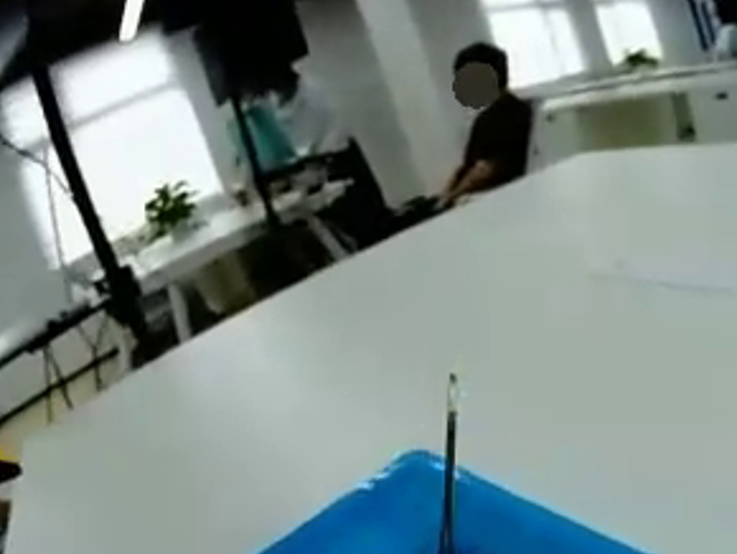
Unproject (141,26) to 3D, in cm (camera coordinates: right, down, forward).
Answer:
(-194.8, -209.8, 385.9)

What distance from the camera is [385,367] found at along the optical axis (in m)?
0.436

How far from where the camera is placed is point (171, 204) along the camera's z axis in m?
2.987

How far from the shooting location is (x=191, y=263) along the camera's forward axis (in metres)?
2.000

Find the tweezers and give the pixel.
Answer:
[448, 509]

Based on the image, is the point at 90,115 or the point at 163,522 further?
the point at 90,115

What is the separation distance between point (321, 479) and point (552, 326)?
21.0 centimetres

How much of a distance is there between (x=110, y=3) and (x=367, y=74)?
2284 millimetres

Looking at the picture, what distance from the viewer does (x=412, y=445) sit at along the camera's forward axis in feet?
1.032

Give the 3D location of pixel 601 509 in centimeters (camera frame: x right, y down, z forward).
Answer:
(10.3, 10.5, 20.9)

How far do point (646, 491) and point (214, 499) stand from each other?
269mm

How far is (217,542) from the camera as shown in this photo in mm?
283

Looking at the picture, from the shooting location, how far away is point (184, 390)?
555 mm

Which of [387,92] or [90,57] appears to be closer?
[90,57]

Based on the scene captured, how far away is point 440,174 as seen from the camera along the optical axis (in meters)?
4.126

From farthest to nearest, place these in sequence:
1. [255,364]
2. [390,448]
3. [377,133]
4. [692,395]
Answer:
[377,133] → [255,364] → [390,448] → [692,395]

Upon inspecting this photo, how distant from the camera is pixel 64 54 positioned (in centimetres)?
359.6

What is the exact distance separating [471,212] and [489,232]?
0.589 feet
